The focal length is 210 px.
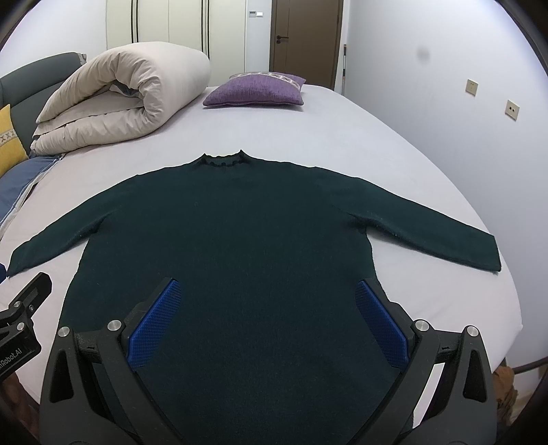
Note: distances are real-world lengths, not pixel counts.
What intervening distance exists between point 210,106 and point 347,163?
68.9cm

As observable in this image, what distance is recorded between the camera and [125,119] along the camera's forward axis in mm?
562

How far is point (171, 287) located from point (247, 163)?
382 mm

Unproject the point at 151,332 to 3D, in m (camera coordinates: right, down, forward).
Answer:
(-0.055, 0.050, 0.076)

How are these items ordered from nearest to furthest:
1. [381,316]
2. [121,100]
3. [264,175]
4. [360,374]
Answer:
1. [381,316]
2. [360,374]
3. [264,175]
4. [121,100]

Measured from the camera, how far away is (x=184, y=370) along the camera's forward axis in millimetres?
170

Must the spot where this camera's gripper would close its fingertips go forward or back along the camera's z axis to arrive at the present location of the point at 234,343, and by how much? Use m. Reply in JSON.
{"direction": "forward", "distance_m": 0.071}

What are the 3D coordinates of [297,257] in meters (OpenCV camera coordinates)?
(0.037, 0.048, 0.291)

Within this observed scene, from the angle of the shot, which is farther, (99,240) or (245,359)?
(99,240)

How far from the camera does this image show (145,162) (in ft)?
1.55

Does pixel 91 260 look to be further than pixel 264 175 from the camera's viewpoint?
No

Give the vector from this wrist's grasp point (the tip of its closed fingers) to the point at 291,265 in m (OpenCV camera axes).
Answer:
(0.025, 0.021, 0.151)

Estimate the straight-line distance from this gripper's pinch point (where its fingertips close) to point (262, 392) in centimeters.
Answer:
13.9

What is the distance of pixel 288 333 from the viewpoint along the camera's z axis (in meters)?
0.21

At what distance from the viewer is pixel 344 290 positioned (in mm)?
256

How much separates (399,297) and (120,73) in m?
0.98

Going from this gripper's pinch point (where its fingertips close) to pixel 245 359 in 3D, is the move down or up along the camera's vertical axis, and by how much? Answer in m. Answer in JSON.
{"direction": "down", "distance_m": 0.108}

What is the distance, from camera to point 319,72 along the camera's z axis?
6.567 ft

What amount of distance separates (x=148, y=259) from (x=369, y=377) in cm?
32.0

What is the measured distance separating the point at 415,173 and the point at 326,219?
0.38 m

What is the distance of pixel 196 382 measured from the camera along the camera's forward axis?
0.532 ft

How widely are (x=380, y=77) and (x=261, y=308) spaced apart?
80.13 inches

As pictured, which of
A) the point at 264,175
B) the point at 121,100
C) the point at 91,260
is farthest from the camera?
the point at 121,100

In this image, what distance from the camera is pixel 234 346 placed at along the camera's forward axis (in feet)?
0.65

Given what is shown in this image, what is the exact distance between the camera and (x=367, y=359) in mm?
187

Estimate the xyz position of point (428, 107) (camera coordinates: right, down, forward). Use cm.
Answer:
(104.2, -76.6, 95.7)

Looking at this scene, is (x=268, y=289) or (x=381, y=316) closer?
(x=381, y=316)
